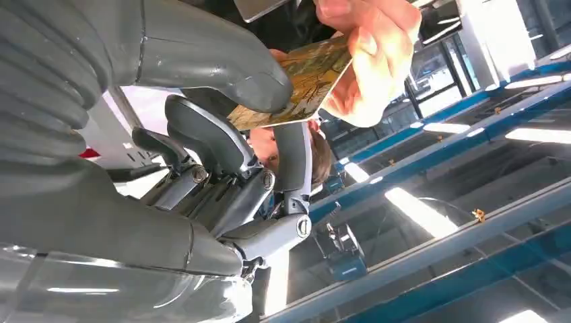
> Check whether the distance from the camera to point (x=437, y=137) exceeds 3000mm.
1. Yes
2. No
1. Yes
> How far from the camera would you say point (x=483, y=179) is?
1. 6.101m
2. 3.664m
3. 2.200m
2. 3.664m
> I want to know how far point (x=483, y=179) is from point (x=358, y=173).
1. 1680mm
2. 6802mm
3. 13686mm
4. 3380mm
1. 1680mm
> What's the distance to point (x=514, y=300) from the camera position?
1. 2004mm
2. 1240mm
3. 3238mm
1. 2004mm
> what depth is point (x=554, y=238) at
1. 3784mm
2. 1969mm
2. 1969mm
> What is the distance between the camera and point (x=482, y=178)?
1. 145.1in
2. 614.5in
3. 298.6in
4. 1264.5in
1. 145.1in
